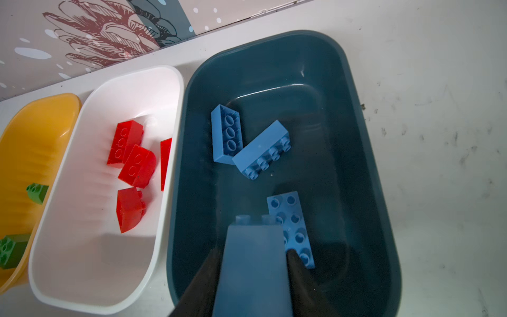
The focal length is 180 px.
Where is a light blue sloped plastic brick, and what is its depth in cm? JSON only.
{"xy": [226, 126], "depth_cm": 21.5}
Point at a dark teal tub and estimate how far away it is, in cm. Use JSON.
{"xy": [284, 77], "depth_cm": 22.3}
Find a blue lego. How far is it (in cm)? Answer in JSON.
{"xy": [263, 150], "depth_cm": 18.6}
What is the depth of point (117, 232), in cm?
24.1
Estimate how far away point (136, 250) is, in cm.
22.6
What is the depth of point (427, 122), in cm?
18.3
